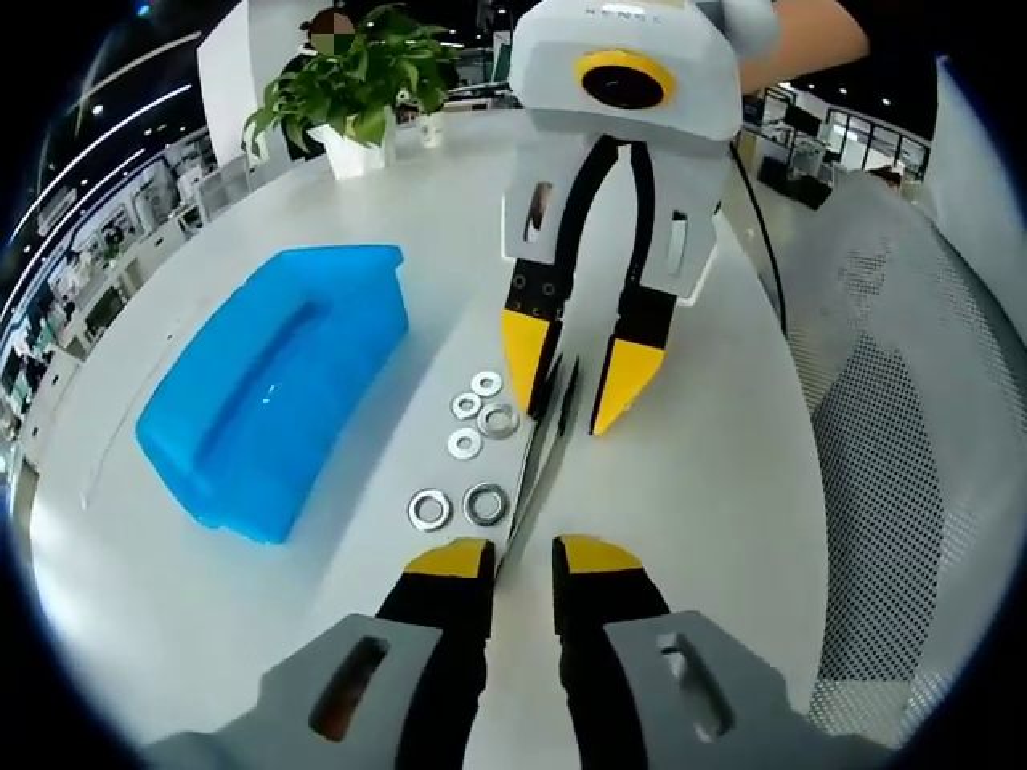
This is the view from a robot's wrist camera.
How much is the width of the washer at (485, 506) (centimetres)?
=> About 1.9 cm
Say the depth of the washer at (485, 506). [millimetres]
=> About 133 mm
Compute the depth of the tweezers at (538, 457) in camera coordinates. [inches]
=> About 5.8 in
